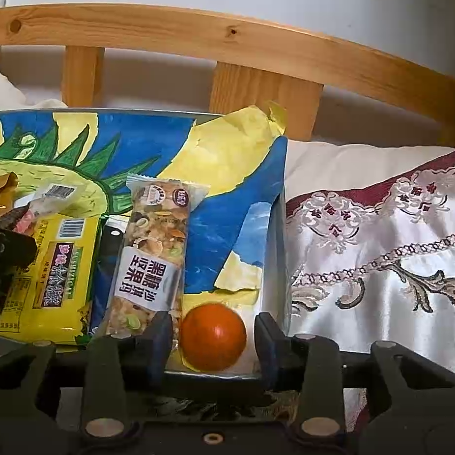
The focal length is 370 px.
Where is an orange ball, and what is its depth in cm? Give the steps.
Pixel: (213, 336)
Edges: (213, 303), (213, 371)
Span in pixels = 371 - 303 = 68 px
True span ~ 2.6 cm
Distance = focal length * true span / span in pixels = 370 * 2.6 / 68 = 14.1 cm
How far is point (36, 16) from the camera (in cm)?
35.9
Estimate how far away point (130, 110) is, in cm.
33.6
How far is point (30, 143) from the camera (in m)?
0.34
